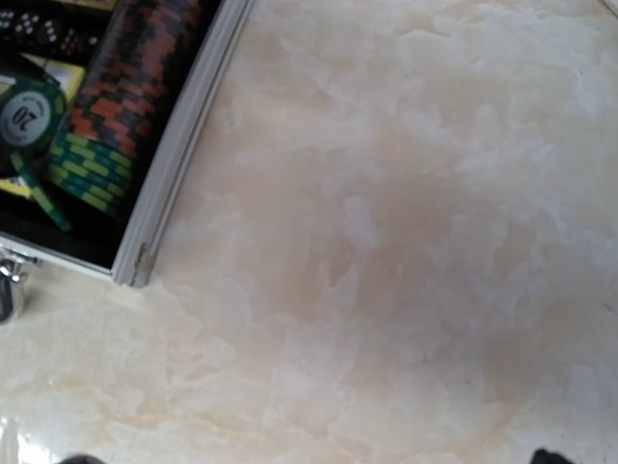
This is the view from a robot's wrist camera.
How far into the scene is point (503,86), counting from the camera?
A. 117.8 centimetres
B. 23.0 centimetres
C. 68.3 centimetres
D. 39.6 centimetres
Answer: B
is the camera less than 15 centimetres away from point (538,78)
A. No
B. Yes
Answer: A
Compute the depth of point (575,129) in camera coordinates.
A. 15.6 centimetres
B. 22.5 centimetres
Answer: B
